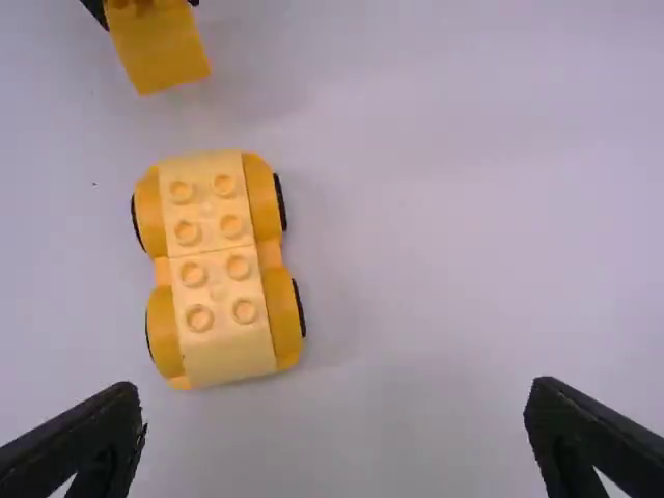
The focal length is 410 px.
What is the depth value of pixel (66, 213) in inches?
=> Approx. 7.2 in
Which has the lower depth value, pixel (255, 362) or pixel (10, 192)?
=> Pixel (255, 362)
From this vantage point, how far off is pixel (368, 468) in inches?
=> Approx. 6.8 in
